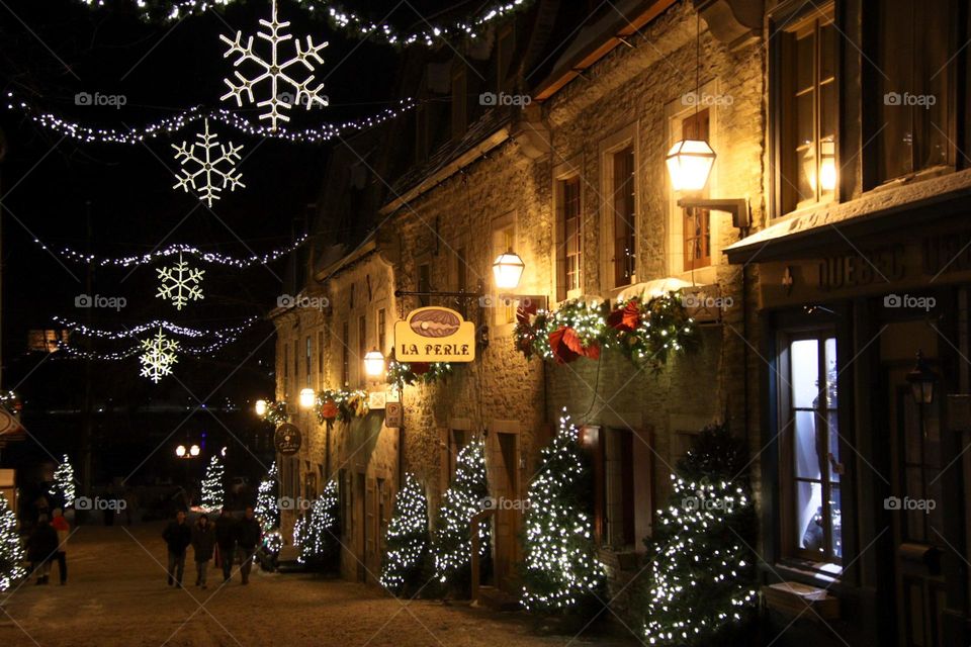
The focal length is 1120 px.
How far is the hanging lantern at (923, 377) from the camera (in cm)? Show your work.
Endpoints: (923, 354), (916, 402)
Physical size ≈ 32.9 cm
Apparent size = √((923 − 916)² + (402 − 354)²) = 49 px
Distance = focal length × physical size ÷ apparent size = 1120 × 32.9 ÷ 49 = 752.0 cm
